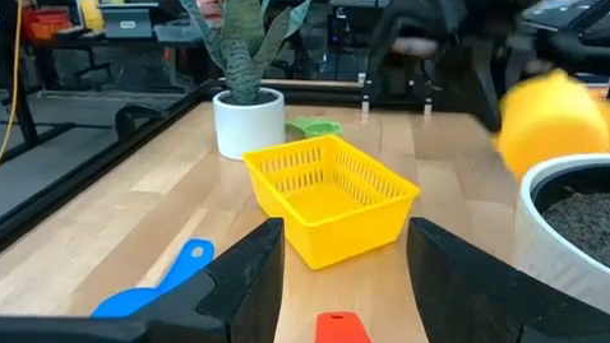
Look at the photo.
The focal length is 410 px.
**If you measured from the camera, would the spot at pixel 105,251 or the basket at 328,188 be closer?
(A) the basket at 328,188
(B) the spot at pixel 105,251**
(B) the spot at pixel 105,251

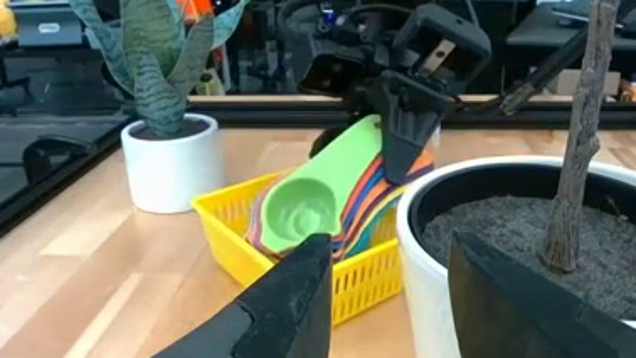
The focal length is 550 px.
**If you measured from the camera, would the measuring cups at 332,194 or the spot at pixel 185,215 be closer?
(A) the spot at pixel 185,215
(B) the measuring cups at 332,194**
(B) the measuring cups at 332,194

